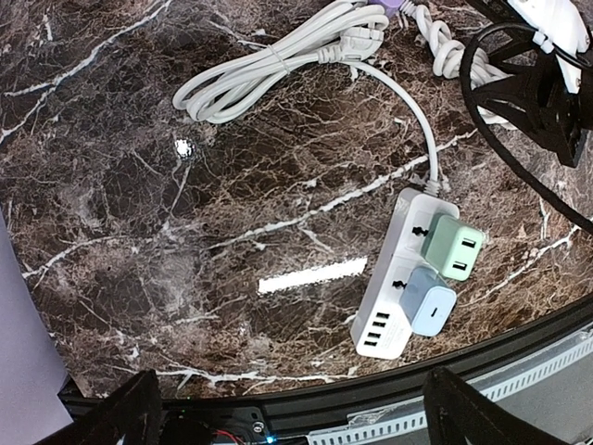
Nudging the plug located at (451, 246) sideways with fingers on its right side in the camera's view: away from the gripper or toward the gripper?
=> toward the gripper
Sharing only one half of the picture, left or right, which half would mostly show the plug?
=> right
